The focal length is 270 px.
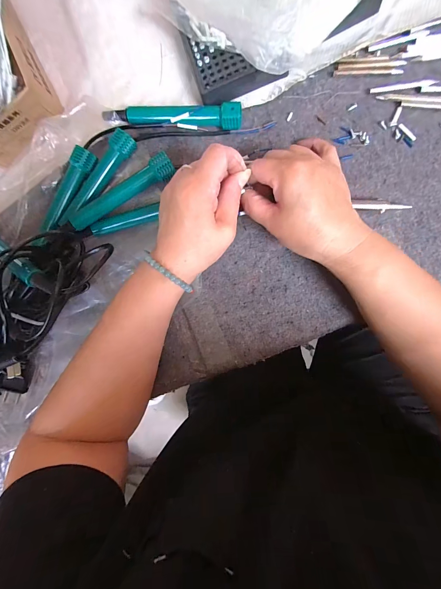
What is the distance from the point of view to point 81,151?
0.912ft

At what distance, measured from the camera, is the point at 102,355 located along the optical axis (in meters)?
0.233

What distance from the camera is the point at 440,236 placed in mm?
253

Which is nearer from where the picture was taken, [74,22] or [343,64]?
[343,64]

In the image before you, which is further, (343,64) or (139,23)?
(139,23)

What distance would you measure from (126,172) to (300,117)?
0.191 metres

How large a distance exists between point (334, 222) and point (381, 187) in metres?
0.097

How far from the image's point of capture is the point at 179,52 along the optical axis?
0.934 feet

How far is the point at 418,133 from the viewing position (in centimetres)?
25.5

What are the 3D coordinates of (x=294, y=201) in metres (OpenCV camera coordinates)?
(0.057, -0.072, 0.207)

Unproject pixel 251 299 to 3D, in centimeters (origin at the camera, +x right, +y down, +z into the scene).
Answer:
(3.2, 0.6, 27.4)

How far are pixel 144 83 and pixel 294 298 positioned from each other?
0.935ft

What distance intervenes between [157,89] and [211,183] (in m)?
0.177

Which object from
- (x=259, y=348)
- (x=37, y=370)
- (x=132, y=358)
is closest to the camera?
(x=132, y=358)

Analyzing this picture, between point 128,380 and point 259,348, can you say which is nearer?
point 128,380

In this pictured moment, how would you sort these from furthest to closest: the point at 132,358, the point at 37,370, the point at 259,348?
1. the point at 37,370
2. the point at 259,348
3. the point at 132,358

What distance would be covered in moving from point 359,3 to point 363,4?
0.010 meters

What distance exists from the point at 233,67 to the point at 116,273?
241mm

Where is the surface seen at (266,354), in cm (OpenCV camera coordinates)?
(4.7, 6.1, 27.2)

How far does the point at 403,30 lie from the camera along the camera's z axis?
9.96 inches

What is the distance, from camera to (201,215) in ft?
0.683

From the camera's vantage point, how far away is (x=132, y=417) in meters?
0.262

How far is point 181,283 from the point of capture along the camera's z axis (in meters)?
0.233
